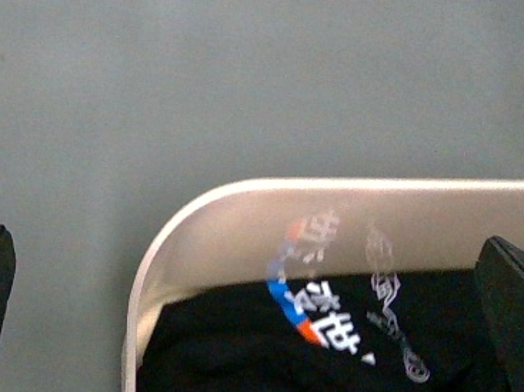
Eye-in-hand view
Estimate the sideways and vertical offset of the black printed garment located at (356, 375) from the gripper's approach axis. Right by 4.1 in / down by 10.4 in
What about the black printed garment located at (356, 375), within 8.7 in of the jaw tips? No
